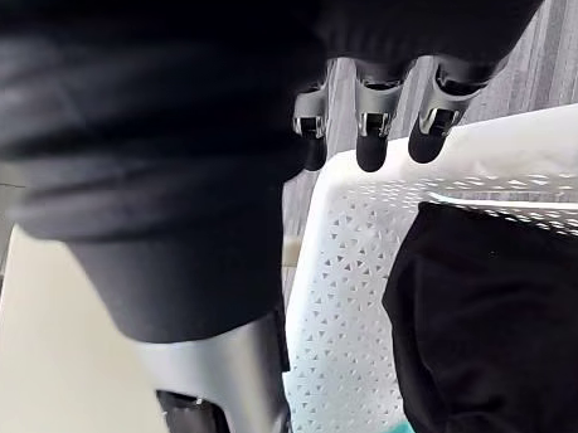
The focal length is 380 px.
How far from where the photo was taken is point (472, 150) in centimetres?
13.7

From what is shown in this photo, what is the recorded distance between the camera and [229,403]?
0.070m

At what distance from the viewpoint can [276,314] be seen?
73 millimetres

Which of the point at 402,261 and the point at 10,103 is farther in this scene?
the point at 402,261

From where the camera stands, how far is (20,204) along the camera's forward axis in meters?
0.063

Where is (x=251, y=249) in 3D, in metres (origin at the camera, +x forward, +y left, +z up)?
(0.065, 0.006, -0.006)

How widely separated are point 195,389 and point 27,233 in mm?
39

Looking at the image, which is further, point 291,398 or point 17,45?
point 291,398

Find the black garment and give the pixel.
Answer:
[554,351]

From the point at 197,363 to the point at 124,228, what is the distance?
0.091 ft

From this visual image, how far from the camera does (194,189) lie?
0.056 meters

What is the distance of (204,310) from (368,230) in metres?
0.201

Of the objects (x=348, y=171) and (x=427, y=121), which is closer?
(x=427, y=121)

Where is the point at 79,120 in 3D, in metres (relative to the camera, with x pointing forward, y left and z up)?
(0.053, 0.027, 0.012)

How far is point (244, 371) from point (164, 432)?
0.880 feet

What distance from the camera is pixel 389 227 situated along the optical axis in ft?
0.844

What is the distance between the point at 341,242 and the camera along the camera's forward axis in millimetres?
252

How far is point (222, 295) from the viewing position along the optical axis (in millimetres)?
66
